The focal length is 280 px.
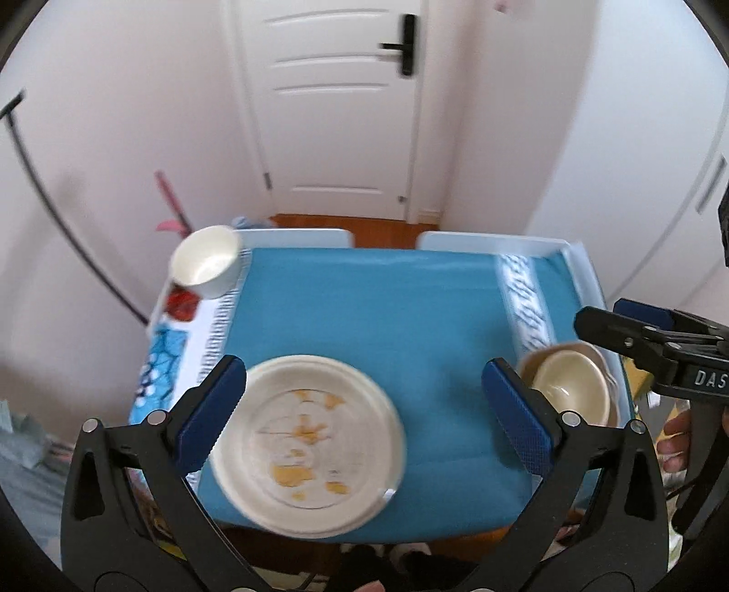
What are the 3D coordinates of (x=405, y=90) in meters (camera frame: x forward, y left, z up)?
(0.913, -0.174, 0.804)

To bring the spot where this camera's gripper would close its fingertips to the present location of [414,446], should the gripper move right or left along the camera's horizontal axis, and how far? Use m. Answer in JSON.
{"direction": "right", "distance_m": 0.064}

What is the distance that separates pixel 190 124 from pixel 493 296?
3.407ft

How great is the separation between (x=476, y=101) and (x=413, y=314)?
90.1 cm

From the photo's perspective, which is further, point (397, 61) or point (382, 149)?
point (382, 149)

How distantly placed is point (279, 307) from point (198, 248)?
17.1 cm

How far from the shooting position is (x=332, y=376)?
29.8 centimetres

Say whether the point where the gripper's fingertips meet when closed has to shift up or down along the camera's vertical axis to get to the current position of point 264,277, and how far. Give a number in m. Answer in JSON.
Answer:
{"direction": "up", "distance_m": 0.055}

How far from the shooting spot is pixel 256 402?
28.9cm

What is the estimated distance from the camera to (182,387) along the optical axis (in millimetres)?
322

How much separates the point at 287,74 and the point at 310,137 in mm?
326

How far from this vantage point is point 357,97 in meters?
0.949

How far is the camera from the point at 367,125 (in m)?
1.059

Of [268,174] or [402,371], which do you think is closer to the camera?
[402,371]

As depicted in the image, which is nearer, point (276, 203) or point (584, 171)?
point (584, 171)

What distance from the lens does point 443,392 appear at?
1.129 ft

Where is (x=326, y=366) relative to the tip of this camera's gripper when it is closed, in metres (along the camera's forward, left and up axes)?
(0.168, 0.039, -0.049)

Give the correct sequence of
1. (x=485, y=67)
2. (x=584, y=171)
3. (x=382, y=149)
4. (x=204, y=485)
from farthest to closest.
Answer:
(x=382, y=149)
(x=485, y=67)
(x=584, y=171)
(x=204, y=485)

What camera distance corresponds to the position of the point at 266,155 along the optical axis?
118.8 centimetres

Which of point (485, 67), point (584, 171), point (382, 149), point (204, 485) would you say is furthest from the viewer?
point (382, 149)

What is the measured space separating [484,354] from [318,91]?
1.124 meters

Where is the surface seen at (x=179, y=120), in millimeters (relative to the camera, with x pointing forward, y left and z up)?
(644, 601, 554)

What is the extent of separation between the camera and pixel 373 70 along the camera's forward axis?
84.7 centimetres

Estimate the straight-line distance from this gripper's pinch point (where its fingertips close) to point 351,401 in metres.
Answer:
0.186

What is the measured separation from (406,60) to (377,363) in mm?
1082

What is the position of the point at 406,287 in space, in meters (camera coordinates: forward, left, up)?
(0.423, -0.066, 0.004)

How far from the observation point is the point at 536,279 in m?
0.421
